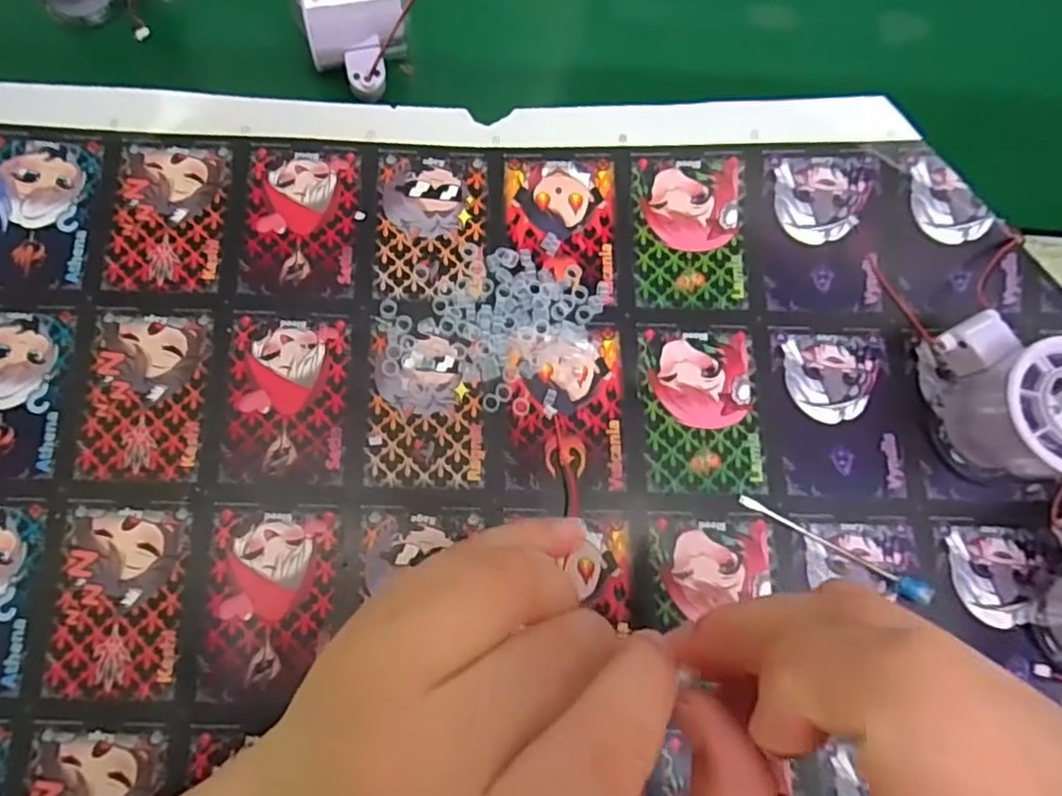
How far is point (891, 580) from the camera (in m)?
0.291
